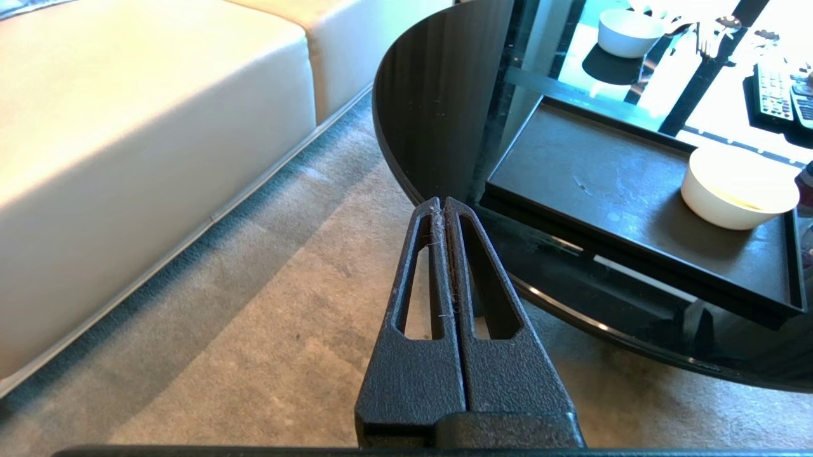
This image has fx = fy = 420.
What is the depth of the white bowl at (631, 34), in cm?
76.8
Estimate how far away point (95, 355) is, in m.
0.818
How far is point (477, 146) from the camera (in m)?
0.593
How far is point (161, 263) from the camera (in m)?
0.808
